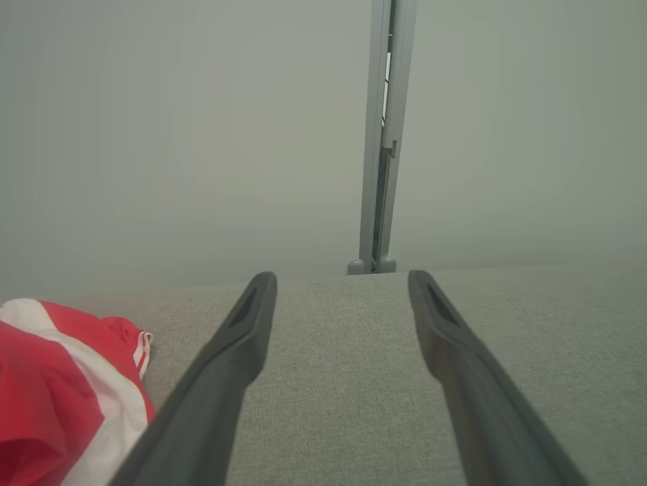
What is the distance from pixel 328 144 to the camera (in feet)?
2.141

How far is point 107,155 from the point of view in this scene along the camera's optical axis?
641mm

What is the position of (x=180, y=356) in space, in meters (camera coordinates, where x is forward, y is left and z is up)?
(0.324, 0.137, -0.110)

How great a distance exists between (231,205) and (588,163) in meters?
0.787

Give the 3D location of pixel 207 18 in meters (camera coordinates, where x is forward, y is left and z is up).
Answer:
(0.554, 0.187, 0.363)

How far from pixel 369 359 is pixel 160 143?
1.834 feet

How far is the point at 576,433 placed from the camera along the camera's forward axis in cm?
22.9

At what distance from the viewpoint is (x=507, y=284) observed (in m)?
0.438

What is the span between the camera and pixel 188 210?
2.289 feet

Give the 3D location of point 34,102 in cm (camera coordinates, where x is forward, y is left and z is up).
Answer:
(59.4, 50.0, 24.2)

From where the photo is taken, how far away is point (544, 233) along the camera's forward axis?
0.768m

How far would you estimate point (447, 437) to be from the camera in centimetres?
23.4

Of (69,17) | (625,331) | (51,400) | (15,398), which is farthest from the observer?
(69,17)

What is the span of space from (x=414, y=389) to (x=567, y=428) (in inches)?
4.75

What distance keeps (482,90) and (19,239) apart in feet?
3.221

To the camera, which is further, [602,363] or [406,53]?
[406,53]

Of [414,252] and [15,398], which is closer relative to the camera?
[15,398]

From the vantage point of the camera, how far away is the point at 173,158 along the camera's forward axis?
65.0 centimetres

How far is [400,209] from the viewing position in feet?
2.400

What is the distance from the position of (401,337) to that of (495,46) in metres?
0.577

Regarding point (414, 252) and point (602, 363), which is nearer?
point (602, 363)

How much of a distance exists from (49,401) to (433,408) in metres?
0.258

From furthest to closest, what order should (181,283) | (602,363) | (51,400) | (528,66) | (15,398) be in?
(181,283), (528,66), (602,363), (51,400), (15,398)
